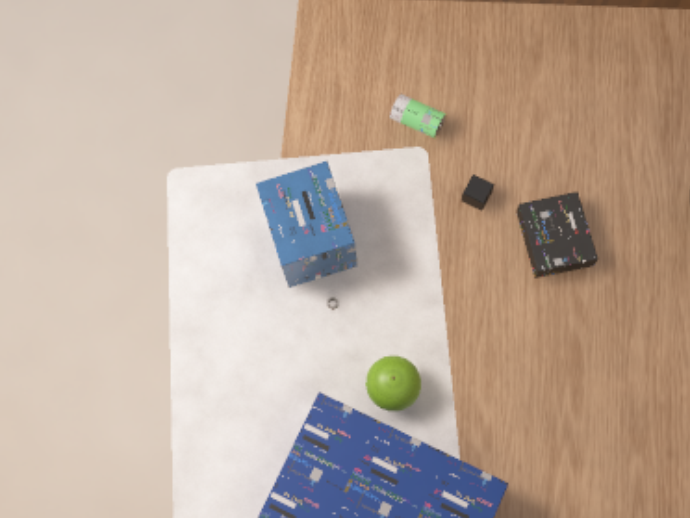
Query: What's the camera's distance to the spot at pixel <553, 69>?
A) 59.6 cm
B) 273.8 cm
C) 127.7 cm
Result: C
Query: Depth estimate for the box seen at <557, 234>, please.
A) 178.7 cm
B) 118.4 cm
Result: B
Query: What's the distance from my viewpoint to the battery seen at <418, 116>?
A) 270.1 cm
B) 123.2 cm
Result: B
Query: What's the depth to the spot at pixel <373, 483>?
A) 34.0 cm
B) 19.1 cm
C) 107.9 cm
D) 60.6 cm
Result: C
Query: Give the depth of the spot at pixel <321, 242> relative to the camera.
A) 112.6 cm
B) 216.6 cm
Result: A
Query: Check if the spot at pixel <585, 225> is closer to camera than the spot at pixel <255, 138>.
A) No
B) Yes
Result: B
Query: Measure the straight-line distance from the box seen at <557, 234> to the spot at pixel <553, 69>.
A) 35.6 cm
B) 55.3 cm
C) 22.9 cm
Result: C
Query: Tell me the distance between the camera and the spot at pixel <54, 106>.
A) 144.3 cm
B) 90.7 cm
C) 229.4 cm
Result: C
